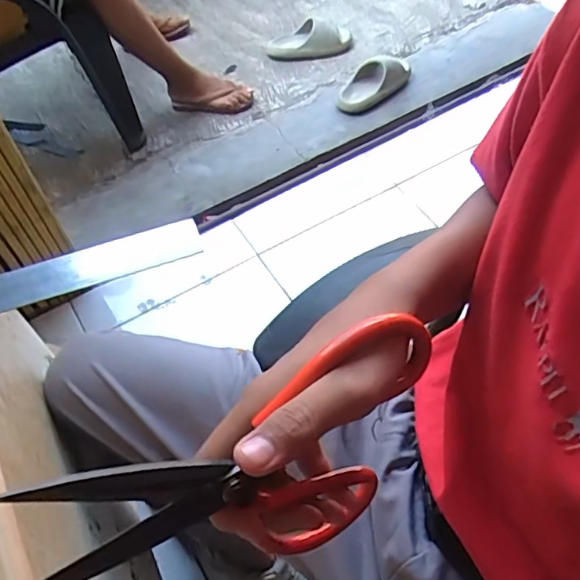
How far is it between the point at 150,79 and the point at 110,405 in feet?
4.641

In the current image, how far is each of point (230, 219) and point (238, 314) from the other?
237mm

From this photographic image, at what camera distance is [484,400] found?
0.339 metres

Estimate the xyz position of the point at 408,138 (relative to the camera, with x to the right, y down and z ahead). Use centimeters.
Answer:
(30.8, -39.3, 143.7)

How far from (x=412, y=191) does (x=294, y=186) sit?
29.3 centimetres

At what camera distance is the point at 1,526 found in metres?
0.270

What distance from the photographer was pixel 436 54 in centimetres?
159.1

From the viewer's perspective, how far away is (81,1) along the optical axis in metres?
1.259

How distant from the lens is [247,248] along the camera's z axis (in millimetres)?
1271

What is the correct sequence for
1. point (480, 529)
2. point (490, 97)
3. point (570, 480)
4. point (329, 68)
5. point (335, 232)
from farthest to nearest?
point (329, 68)
point (490, 97)
point (335, 232)
point (480, 529)
point (570, 480)

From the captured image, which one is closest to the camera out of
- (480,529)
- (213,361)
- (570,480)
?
(570,480)

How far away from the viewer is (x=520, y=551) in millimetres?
319

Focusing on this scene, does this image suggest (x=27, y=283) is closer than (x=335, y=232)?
Yes

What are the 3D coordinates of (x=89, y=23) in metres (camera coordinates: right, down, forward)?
(-0.462, -0.618, 1.314)

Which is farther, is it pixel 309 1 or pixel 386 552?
pixel 309 1

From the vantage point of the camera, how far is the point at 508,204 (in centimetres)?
30.3

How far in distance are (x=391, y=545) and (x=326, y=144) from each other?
116.8 cm

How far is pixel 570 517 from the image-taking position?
272mm

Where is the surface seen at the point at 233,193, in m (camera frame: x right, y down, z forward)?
(-0.136, -0.234, 1.369)

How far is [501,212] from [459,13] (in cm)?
173.1

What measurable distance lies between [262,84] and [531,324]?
1.470 m

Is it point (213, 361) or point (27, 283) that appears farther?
point (213, 361)

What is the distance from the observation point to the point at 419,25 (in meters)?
1.752
